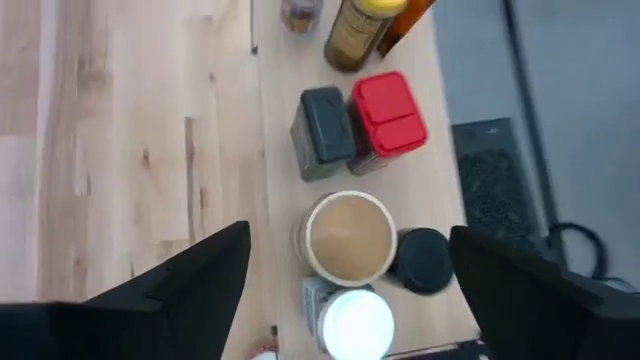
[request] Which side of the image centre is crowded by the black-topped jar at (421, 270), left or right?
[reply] right
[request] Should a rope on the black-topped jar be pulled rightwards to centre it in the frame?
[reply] no
